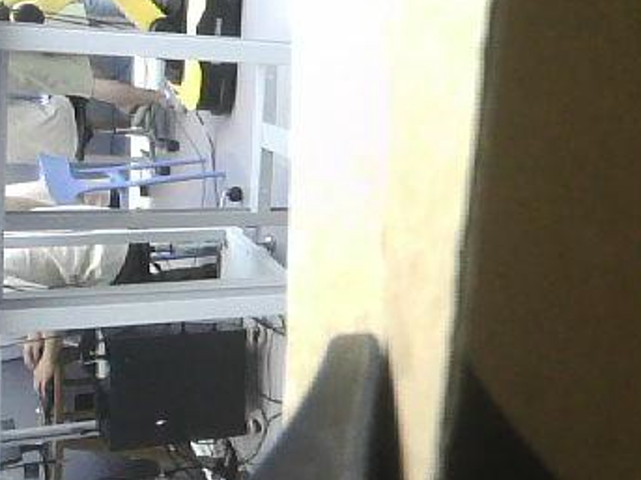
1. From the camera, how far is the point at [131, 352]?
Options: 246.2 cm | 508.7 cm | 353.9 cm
353.9 cm
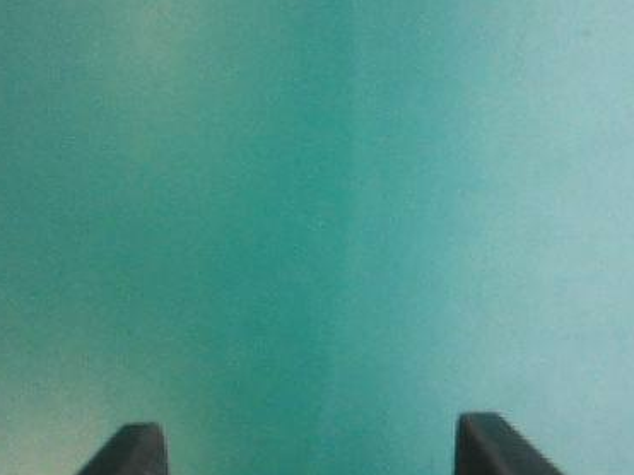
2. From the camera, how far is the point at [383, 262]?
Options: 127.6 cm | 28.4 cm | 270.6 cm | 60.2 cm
28.4 cm
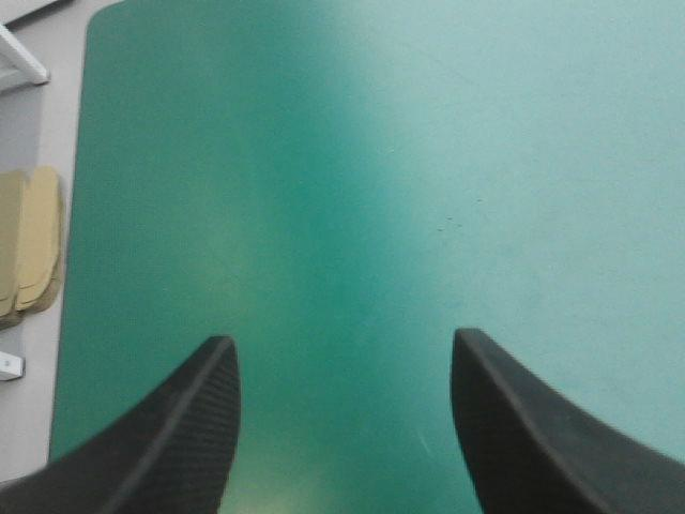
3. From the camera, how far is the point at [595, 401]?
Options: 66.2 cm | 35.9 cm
35.9 cm
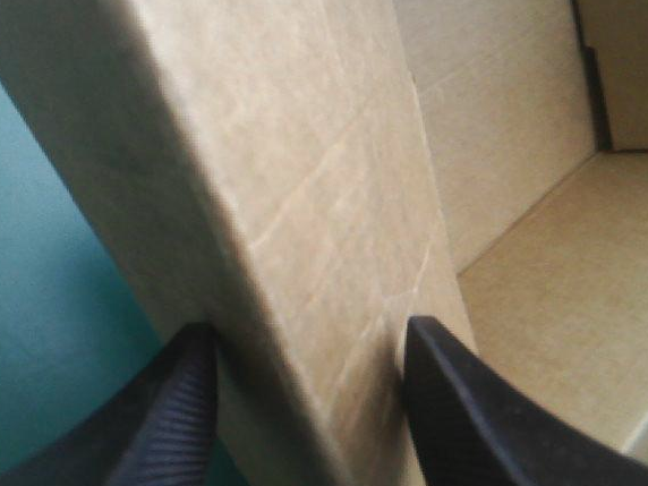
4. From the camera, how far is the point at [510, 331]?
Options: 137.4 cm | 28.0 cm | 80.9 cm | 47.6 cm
28.0 cm
